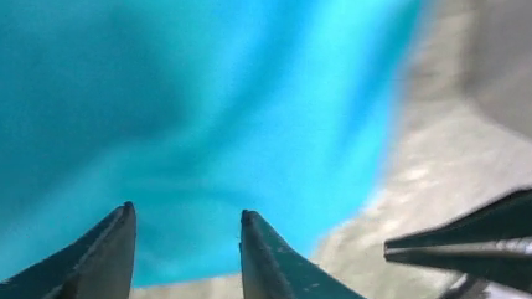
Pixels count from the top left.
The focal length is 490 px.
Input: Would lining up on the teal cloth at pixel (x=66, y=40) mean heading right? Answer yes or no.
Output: No
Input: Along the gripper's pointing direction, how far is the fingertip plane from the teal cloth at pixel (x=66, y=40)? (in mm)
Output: 46
